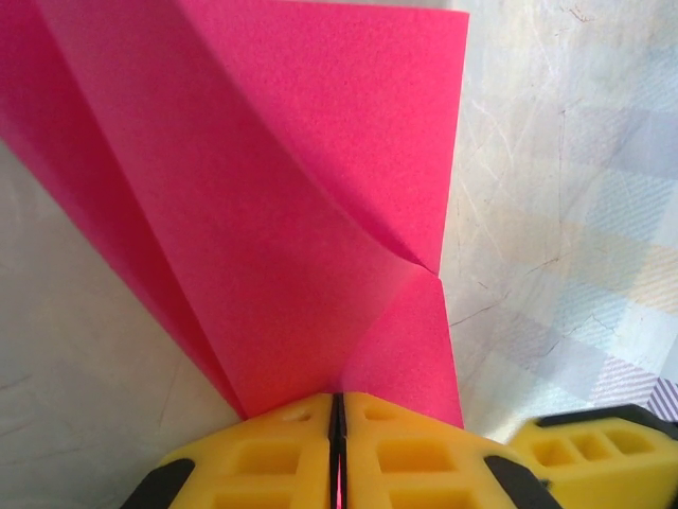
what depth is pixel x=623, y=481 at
11.4 centimetres
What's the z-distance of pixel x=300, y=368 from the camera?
8.1 centimetres
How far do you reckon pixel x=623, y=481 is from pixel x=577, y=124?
10.5 centimetres
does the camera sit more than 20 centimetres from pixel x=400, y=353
no
